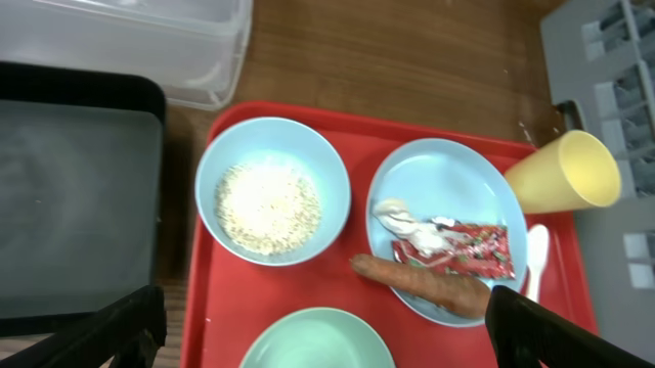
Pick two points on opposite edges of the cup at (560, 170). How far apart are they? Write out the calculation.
Physical span ~ 6.9 cm
Edge pixels: (547, 144), (581, 209)
Span in pixels = sqrt((581 - 547)**2 + (209 - 144)**2) = 73 px
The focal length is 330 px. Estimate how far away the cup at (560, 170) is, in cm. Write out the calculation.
Depth = focal length * physical span / span in pixels = 330 * 6.9 / 73 = 31.2 cm
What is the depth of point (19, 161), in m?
0.25
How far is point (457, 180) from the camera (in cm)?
36.2
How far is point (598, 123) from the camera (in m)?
0.40
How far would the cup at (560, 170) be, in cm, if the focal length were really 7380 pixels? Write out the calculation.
Depth = focal length * physical span / span in pixels = 7380 * 6.9 / 73 = 697.6 cm
